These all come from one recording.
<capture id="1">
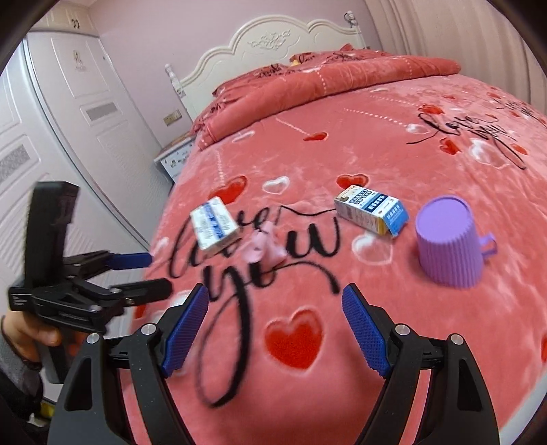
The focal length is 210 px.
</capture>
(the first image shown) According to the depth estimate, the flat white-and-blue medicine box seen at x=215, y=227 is 295 millimeters from the camera.
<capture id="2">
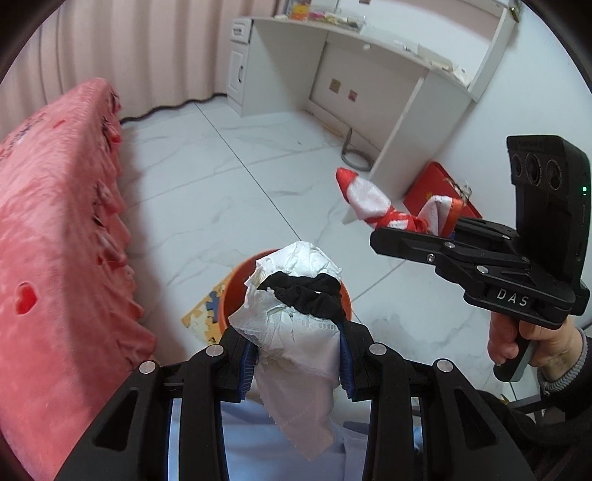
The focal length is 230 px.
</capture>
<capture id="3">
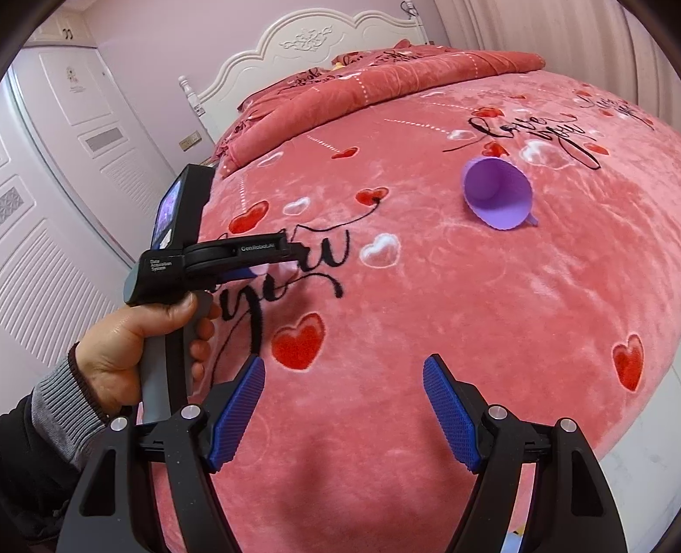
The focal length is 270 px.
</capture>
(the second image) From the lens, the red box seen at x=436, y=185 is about 899 millimeters away.
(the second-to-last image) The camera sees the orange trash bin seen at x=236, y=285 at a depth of 367 millimeters.
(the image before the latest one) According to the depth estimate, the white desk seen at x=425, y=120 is 580 millimeters from the camera.
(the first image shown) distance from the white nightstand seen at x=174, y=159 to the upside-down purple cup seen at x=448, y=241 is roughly 1791 millimeters
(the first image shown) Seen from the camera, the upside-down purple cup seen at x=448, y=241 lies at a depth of 114 millimeters.
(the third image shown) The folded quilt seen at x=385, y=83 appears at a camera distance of 741 millimeters.
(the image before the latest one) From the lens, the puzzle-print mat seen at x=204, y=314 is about 645 millimeters away.
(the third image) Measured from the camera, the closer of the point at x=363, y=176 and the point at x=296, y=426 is the point at x=296, y=426.
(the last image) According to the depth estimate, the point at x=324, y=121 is 785 millimeters from the camera.
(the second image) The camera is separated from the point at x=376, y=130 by 1188 millimeters.
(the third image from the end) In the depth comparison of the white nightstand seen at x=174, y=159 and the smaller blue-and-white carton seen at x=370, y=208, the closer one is the smaller blue-and-white carton.
